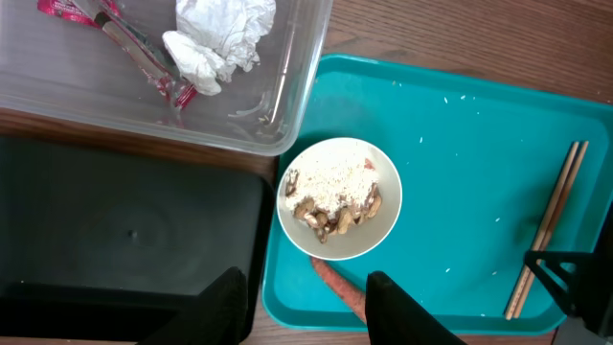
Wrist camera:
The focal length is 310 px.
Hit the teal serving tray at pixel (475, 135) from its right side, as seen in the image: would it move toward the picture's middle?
yes
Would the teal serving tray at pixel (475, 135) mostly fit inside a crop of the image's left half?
no
